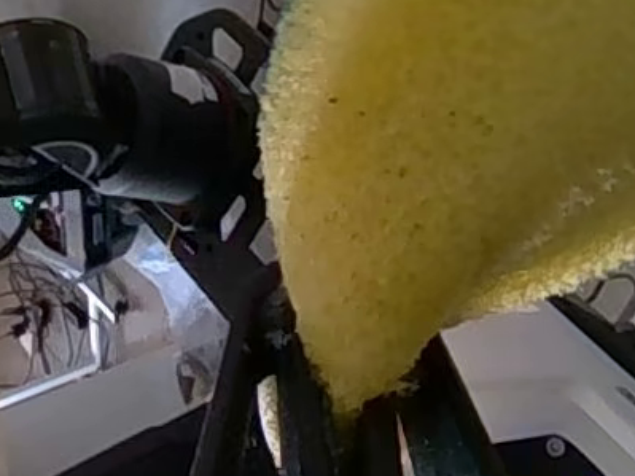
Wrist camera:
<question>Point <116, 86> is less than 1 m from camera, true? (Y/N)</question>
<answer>Y</answer>
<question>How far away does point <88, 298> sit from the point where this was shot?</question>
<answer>The camera sees point <88, 298> at a depth of 3.03 m.</answer>
